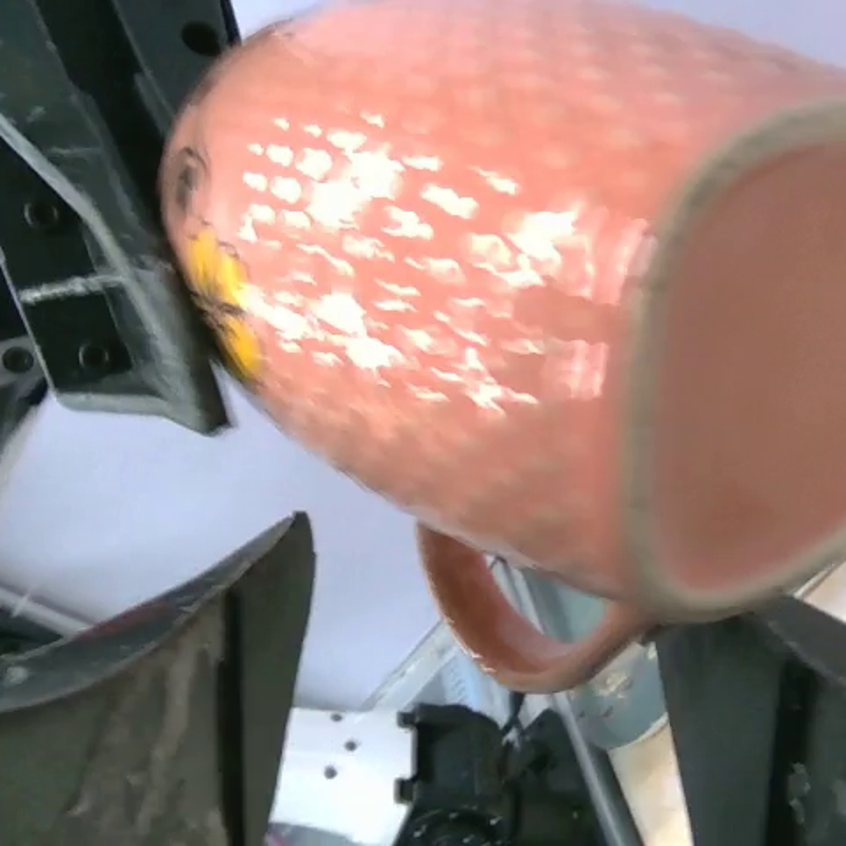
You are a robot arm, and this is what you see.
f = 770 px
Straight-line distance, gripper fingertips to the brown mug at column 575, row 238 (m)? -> 0.095
